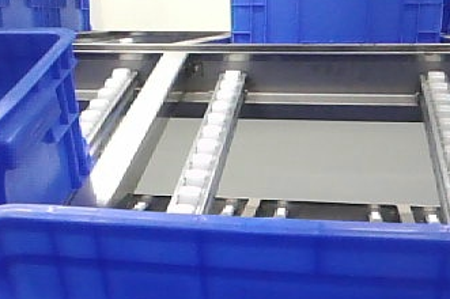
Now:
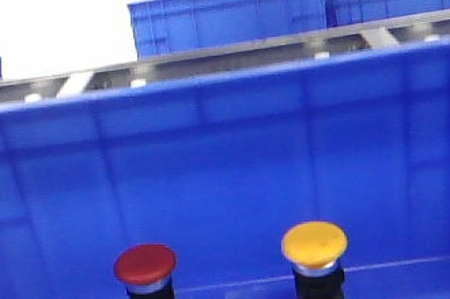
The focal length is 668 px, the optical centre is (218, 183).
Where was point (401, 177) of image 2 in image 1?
out of view
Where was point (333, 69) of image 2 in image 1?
out of view
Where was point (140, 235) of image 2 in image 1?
out of view
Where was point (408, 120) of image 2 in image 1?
out of view
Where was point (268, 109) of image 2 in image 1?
[396, 271]
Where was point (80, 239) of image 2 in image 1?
out of view
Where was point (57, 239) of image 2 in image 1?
out of view
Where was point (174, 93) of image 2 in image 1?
[292, 237]
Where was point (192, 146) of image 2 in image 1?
[301, 289]
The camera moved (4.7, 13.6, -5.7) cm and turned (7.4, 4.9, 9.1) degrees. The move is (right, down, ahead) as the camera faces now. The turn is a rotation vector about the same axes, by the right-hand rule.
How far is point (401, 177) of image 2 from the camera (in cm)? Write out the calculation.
Same point in image 1: out of view, so can't triangulate
Depth by eye ≈ 46.5 cm
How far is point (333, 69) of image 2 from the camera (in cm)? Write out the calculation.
Same point in image 1: out of view, so can't triangulate
Depth by eye ≈ 43.3 cm
